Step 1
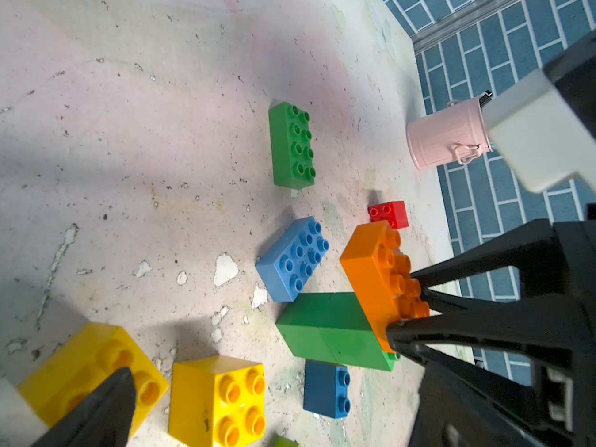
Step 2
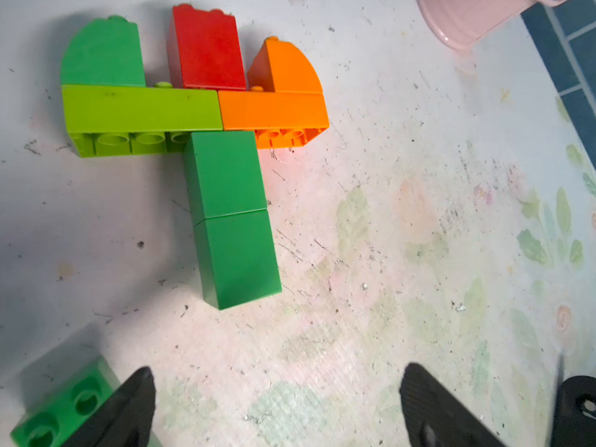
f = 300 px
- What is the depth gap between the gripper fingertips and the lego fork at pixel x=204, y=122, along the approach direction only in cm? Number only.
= 7.6
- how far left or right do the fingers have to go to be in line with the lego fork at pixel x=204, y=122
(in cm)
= left: 3.5
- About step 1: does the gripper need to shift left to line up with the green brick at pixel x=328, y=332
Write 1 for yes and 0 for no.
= 0
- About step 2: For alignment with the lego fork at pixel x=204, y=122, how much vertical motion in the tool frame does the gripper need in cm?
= up: 5.6
